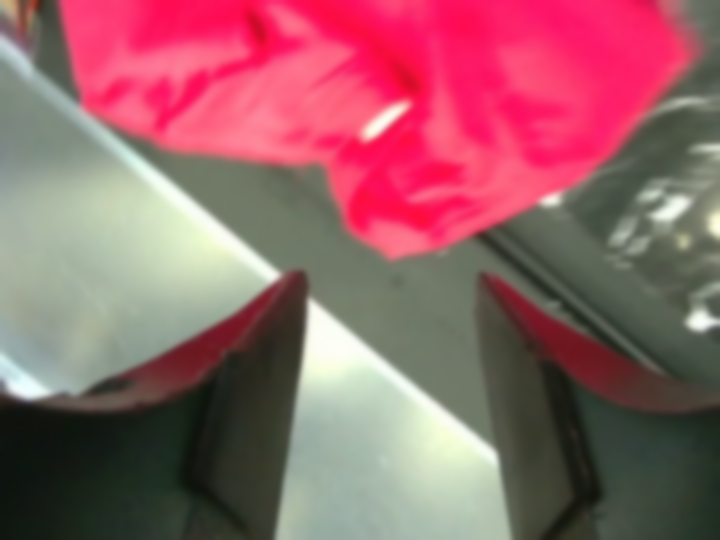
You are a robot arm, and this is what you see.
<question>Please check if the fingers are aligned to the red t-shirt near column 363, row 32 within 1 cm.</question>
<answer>No.</answer>
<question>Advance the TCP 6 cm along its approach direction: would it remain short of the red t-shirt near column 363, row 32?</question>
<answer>Yes.</answer>
